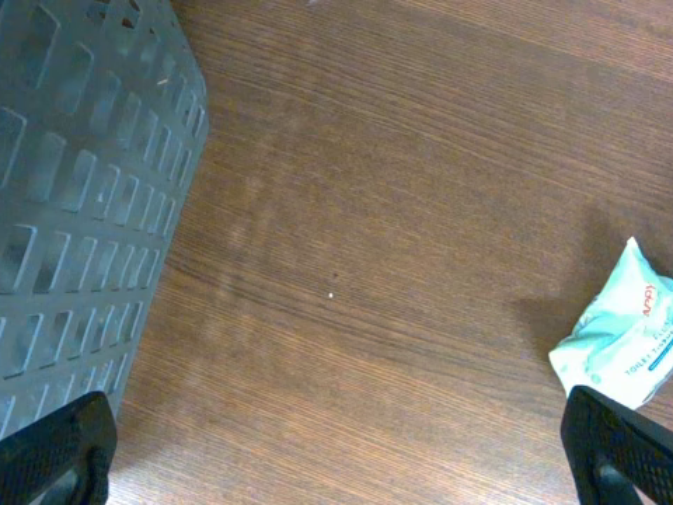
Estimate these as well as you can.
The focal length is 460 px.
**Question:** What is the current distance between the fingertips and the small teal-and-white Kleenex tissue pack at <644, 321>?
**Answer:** roughly 29.3 centimeters

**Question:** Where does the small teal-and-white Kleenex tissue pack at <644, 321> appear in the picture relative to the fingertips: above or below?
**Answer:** above

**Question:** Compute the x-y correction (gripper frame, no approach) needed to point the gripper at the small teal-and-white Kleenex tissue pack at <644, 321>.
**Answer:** 20.4 centimeters to the right, 10.4 centimeters down

